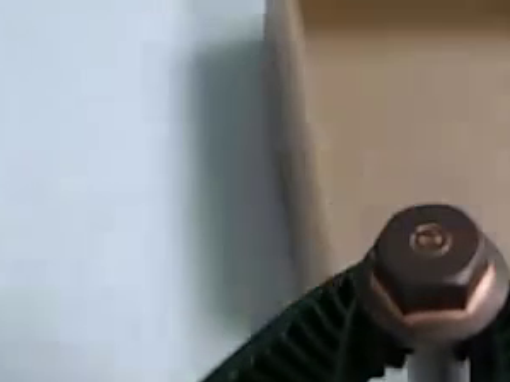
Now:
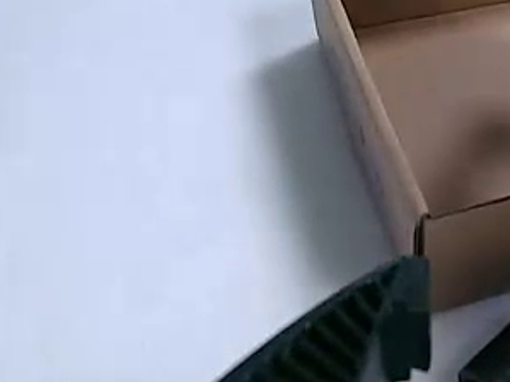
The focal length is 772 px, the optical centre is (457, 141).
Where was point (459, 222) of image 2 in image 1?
hidden
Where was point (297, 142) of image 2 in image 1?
[223, 148]
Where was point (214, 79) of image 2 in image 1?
[144, 56]
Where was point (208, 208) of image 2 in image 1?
[113, 209]
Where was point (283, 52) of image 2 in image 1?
[226, 38]
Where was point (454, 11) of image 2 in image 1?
[415, 28]
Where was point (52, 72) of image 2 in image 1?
out of view
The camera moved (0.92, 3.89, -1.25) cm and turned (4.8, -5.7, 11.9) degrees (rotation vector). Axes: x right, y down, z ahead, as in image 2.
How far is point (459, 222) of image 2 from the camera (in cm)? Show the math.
Same point in image 1: hidden, so can't triangulate
Depth ≈ 21.6 cm
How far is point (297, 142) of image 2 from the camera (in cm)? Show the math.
Same point in image 1: (223, 148)
Lens distortion: small
Without the rotation = (223, 148) rotated by (-4.8, 5.7, -11.9) degrees = (316, 251)
Shift in y = 251 − 142 = 109 px
Pixels from centre = 251 − 141 = 110 px
Depth = (focal length × move down − pixels from centre × move ahead) ÷ shift = (772 × 3.89 − 110 × (-1.25)) ÷ 109 = (3003.08 − (-137.5)) ÷ 109 = 3140.58 ÷ 109 = 28.8 cm
